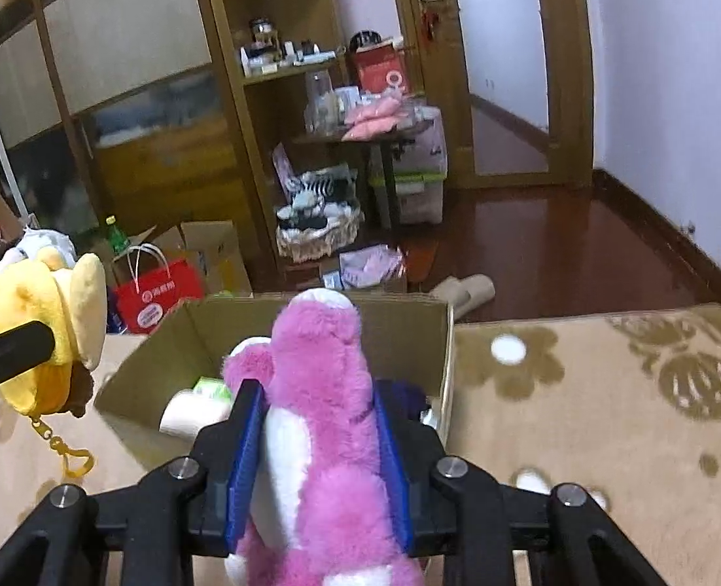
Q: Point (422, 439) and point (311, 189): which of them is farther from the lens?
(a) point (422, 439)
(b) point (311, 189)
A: (b) point (311, 189)
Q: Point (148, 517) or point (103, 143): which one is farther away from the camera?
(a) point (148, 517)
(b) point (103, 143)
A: (b) point (103, 143)
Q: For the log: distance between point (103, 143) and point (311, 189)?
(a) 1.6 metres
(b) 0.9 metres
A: (b) 0.9 metres
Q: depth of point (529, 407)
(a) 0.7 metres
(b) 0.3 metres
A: (b) 0.3 metres
